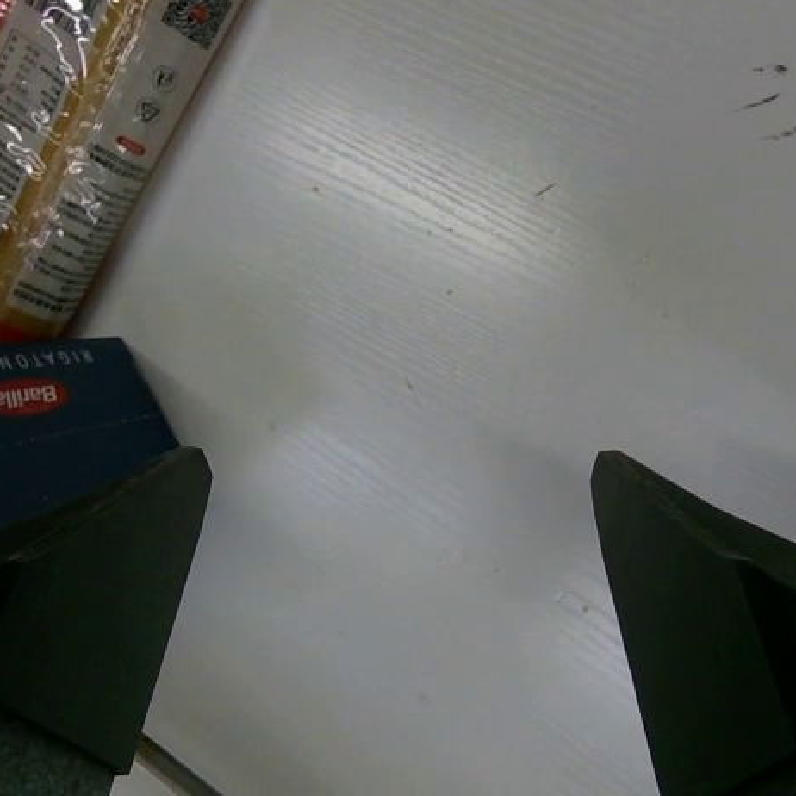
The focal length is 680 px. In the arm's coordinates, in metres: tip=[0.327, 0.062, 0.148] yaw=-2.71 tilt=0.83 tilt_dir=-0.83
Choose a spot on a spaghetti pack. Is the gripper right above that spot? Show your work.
Spaghetti pack: at (35, 88)
Where the gripper would land: (517, 397)
Gap right in the picture ≈ -0.205 m
Gap up in the picture ≈ 0.132 m
Picture right, in the arm's axes = (cos(yaw), sin(yaw)) = (cos(-2.71), sin(-2.71)) = (-0.908, -0.418)
Picture up, in the arm's axes = (-sin(yaw), cos(yaw)) = (0.418, -0.908)
Move = gap right × picture right + gap up × picture up = -0.205 × (-0.908, -0.418) + 0.132 × (0.418, -0.908) = (0.241, -0.034) m
Target = tip + move = (0.327, 0.062) + (0.241, -0.034) = (0.568, 0.028) m
Length of the move = √(0.241² + (-0.034)²) = 0.243 m
Lined up (within 0.02 m)? 0.243 ≥ 0.02, so no
